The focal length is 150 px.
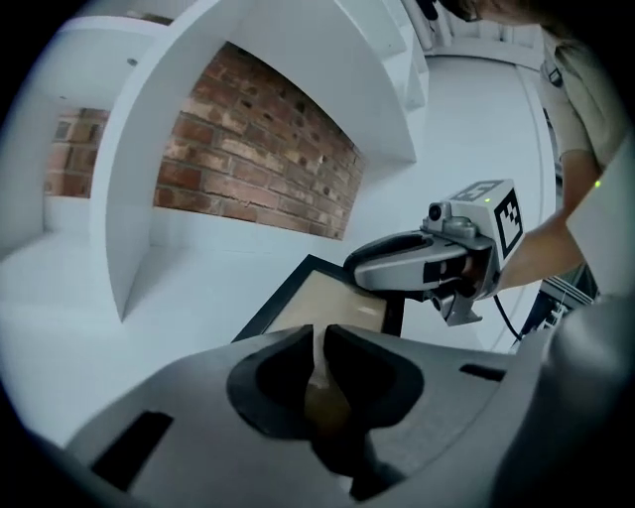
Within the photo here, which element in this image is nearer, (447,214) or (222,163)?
(447,214)

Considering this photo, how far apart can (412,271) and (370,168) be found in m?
0.714

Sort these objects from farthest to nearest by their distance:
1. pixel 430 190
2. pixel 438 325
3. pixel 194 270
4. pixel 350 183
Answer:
pixel 350 183 > pixel 430 190 > pixel 438 325 > pixel 194 270

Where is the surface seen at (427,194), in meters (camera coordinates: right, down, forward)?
(0.431, -0.231, 0.508)

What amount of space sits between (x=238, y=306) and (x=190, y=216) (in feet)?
0.759

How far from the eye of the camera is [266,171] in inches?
17.06

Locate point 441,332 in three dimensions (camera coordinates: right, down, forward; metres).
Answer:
(0.397, 0.265, 0.378)

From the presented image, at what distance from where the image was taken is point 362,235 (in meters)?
0.687

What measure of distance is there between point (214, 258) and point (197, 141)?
0.990 ft

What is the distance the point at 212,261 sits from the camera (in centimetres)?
27.7

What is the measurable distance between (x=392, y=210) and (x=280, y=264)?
50.8 cm

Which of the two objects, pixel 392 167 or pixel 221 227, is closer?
pixel 221 227

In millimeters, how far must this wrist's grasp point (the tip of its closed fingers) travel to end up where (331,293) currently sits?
29

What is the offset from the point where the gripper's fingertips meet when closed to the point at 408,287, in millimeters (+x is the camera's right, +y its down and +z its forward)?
(70, -22, 10)

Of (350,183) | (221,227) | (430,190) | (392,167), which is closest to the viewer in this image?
(221,227)

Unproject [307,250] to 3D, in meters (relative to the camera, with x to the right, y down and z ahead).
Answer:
(-0.048, -0.007, 0.569)

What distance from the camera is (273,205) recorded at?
1.640 feet

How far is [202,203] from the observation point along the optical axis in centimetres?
33.4

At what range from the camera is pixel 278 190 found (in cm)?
49.1

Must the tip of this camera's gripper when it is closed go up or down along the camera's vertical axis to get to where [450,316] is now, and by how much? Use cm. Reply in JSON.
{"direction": "down", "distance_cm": 1.9}

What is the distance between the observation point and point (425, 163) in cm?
50.1

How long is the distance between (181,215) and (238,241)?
0.153 m

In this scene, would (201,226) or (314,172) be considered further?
(314,172)

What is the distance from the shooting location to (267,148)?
0.403 metres

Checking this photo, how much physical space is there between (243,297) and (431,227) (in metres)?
0.293

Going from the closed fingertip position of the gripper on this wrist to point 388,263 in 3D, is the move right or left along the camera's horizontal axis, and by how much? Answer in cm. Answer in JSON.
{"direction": "right", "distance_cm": 5.0}

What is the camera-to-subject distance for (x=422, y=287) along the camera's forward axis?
0.117 m
